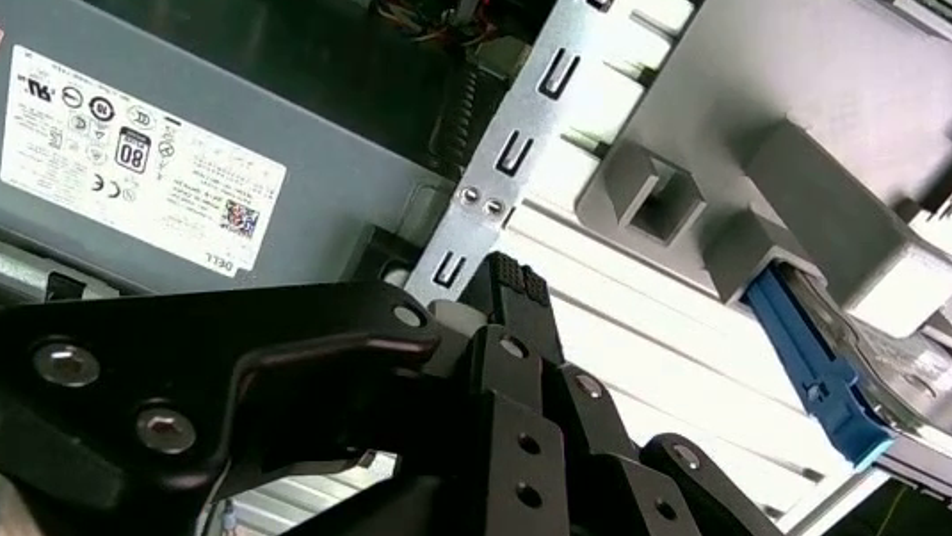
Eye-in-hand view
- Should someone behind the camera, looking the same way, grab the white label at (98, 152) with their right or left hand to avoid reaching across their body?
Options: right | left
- left
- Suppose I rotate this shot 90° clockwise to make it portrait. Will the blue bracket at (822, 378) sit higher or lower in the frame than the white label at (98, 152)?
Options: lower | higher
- lower
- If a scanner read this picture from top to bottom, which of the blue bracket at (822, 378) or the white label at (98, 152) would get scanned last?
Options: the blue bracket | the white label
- the blue bracket
